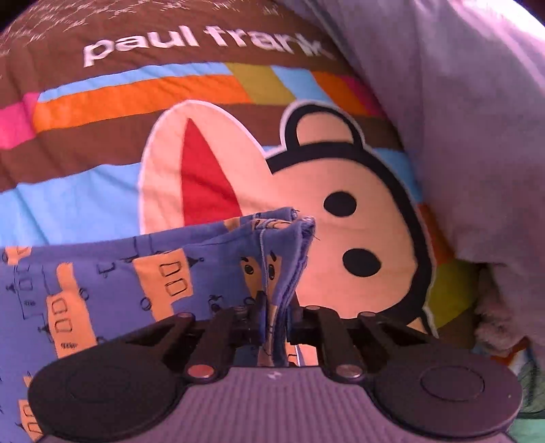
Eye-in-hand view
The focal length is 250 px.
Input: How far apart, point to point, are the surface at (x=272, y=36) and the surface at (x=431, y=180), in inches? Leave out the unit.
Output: 13.3
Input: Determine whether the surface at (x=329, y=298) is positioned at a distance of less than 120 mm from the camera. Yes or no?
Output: no
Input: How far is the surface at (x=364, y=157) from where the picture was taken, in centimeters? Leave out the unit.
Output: 29.8
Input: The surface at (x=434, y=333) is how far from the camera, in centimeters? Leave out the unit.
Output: 25.4
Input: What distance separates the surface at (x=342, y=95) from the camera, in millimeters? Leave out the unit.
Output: 323
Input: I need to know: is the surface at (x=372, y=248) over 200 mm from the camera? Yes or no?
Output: yes
